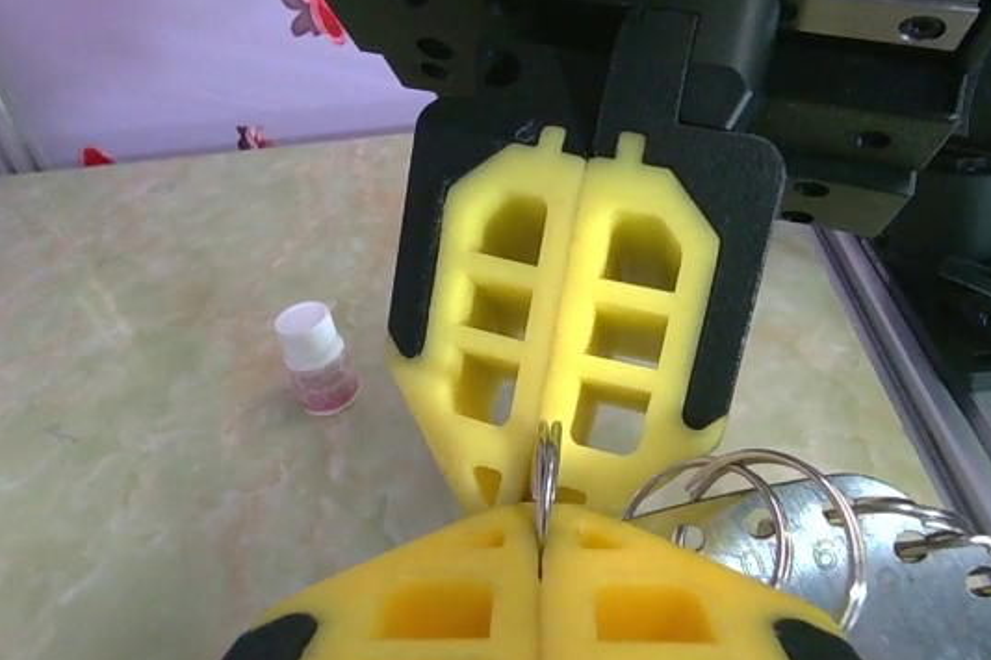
- the small white-capped bottle at column 323, row 377 forward offset from the fingertips along the gripper's pointing direction: 20 cm
- the small white cap at column 312, row 342 distance (gripper tips): 26 cm
- the small white-capped bottle at column 323, row 377 lateral side vs the fingertips: Left
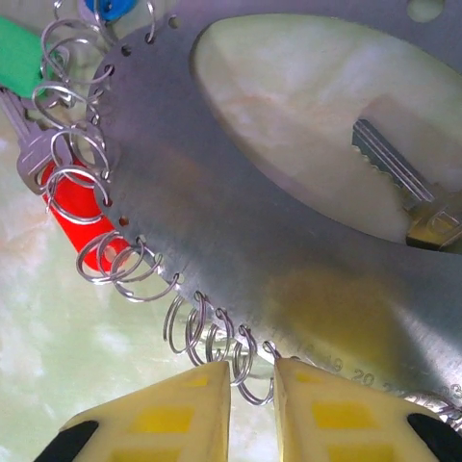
- the small silver key at column 445, row 216 forward offset from the fingertips along the gripper's pointing direction: 3 cm
- the green tag distance (gripper tips): 15 cm
- the small silver key at column 445, row 216 lateral side vs the fingertips: Right
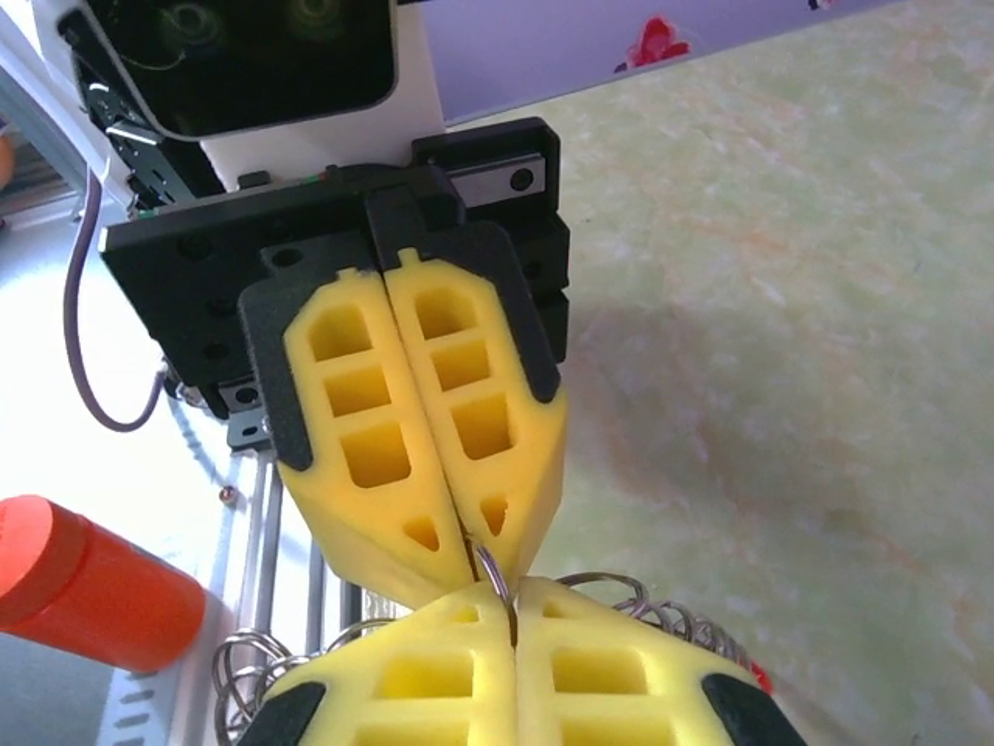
- the orange-capped bottle forward offset from the fingertips along the gripper's pointing direction: 12 cm
- the orange-capped bottle lateral side vs the fingertips: Left
